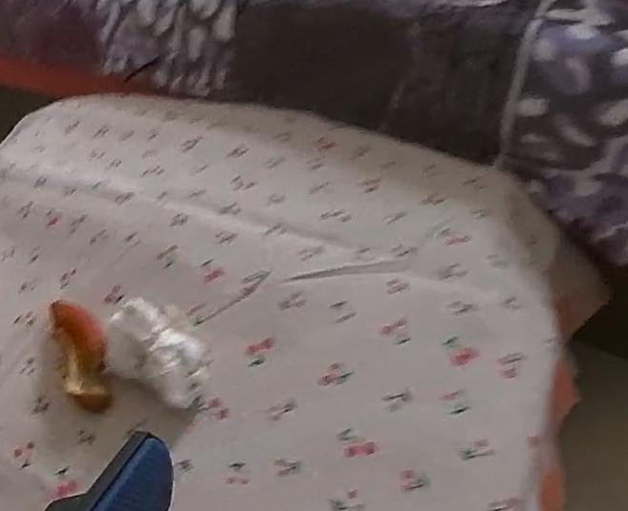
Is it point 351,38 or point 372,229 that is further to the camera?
point 351,38

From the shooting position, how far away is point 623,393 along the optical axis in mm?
551

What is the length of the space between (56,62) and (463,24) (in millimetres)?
564

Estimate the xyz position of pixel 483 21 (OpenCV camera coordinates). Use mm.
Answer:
(127, -185, 421)

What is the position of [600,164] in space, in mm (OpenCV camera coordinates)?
(213, -71, 399)

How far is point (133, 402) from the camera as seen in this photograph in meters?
0.299

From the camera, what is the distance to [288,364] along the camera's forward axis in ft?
1.000

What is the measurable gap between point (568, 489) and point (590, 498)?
0.077 feet

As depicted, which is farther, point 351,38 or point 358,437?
point 351,38

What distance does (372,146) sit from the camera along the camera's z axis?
450mm

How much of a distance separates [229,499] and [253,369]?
0.074 meters

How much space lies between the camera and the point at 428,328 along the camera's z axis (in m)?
0.310

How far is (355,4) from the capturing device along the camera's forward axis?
46.7 cm

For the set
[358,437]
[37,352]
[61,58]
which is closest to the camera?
[358,437]

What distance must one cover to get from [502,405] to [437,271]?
0.097 m

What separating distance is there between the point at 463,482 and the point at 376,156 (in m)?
0.265

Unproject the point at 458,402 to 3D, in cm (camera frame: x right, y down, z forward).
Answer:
(7.0, 7.2, 27.5)

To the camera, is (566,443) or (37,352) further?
(566,443)

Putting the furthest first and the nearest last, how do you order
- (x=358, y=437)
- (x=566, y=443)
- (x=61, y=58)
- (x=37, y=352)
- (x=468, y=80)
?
1. (x=61, y=58)
2. (x=566, y=443)
3. (x=468, y=80)
4. (x=37, y=352)
5. (x=358, y=437)

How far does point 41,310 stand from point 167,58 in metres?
0.347

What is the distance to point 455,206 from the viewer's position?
1.263ft

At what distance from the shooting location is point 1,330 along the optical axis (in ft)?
1.144

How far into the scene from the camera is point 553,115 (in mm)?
404
